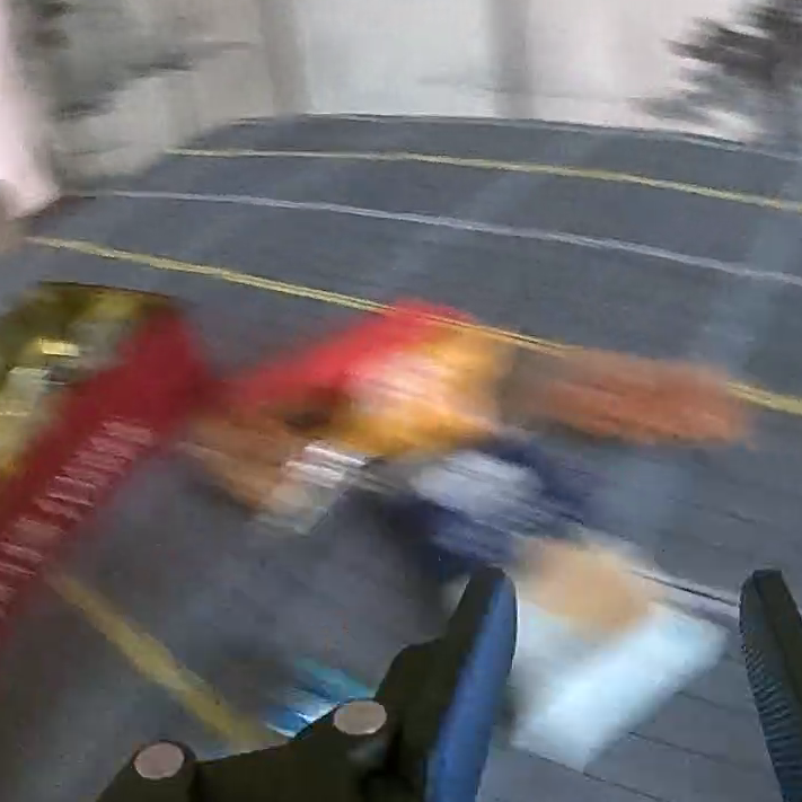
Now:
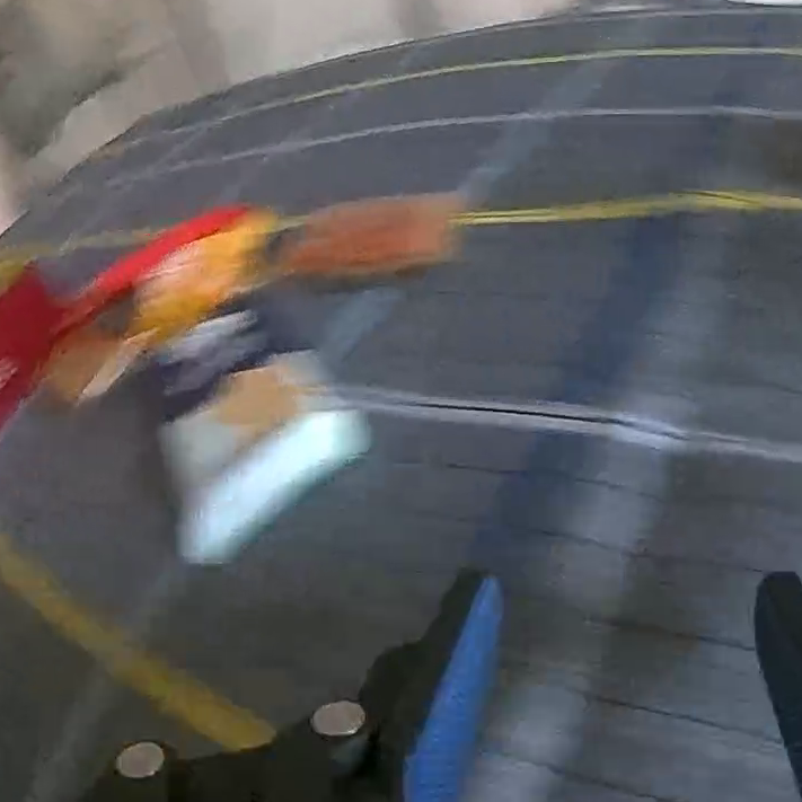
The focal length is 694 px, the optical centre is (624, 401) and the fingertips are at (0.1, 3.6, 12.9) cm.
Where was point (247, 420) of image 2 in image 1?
[584, 612]
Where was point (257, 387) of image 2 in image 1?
[583, 573]
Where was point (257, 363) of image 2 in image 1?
[564, 537]
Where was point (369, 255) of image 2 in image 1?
[659, 427]
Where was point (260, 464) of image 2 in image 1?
[613, 665]
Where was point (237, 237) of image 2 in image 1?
[477, 360]
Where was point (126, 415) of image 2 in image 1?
[373, 556]
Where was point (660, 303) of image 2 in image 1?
out of view
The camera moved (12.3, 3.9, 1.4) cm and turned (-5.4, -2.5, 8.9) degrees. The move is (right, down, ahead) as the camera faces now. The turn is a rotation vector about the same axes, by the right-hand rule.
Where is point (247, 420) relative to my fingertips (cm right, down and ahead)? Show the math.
Match in image 1: (584, 612)
Lens distortion: too large to triangulate
Estimated depth: about 19.1 cm
Right of the camera: about -11.6 cm
Down from the camera: about 0.6 cm
Offset = (right, down, depth) - fingertips = (-11.6, 0.6, 19.1) - (0.1, 3.6, 12.9) = (-11.7, -3.0, 6.2) cm
Would closing now pinch that exact spot? no
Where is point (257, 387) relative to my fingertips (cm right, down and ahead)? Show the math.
Match in image 1: (583, 573)
Lens distortion: too large to triangulate
Estimated depth: about 20.2 cm
Right of the camera: about -11.8 cm
Down from the camera: about -0.5 cm
Offset = (right, down, depth) - fingertips = (-11.8, -0.5, 20.2) - (0.1, 3.6, 12.9) = (-11.9, -4.1, 7.3) cm
Would closing now pinch that exact spot? no
